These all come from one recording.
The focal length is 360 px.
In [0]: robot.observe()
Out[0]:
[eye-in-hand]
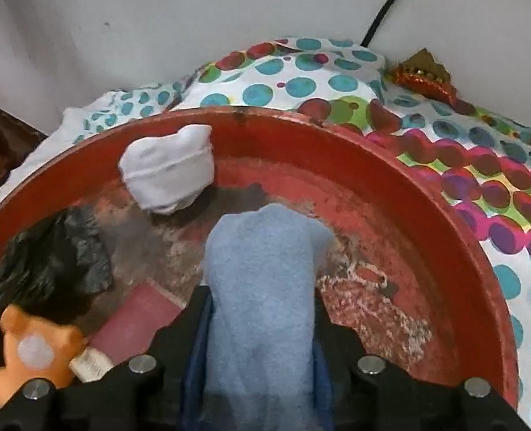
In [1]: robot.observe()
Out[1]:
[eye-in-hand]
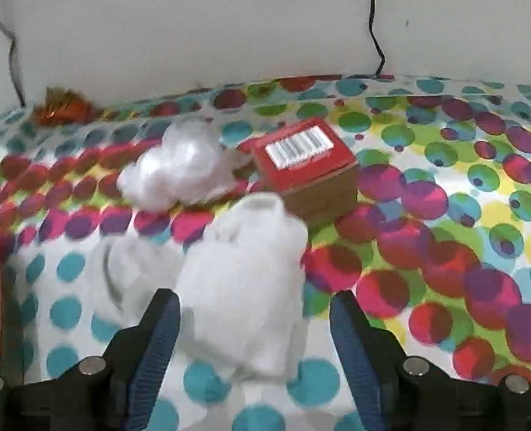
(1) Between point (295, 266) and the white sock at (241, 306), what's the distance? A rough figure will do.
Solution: 0.03 metres
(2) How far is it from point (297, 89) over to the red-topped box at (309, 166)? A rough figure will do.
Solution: 0.14 metres
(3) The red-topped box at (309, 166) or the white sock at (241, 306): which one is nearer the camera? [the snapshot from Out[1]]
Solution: the white sock
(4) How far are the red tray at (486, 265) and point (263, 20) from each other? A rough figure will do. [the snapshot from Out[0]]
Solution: 0.35 metres
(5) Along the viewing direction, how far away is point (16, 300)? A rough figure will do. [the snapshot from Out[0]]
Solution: 0.16 metres
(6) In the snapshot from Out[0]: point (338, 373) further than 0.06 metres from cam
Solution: yep
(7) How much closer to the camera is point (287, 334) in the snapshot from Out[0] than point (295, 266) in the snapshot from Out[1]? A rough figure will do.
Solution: 0.07 metres
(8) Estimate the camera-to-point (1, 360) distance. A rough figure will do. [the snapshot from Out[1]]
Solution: 0.14 metres
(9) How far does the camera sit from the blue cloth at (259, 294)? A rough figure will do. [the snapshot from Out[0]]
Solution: 0.09 metres
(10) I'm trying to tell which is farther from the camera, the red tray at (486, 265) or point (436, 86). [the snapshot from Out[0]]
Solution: point (436, 86)
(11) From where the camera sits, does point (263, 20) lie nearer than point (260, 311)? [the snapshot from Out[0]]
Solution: nope
